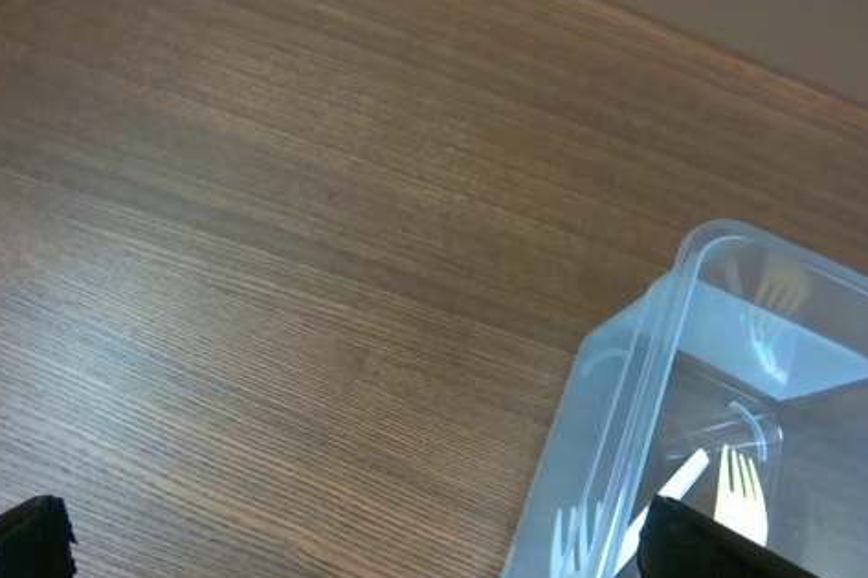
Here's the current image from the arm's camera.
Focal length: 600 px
lateral correction for the container at pixel (771, 358)	right 19.0 cm
depth at the container at pixel (771, 358)	27.1 cm
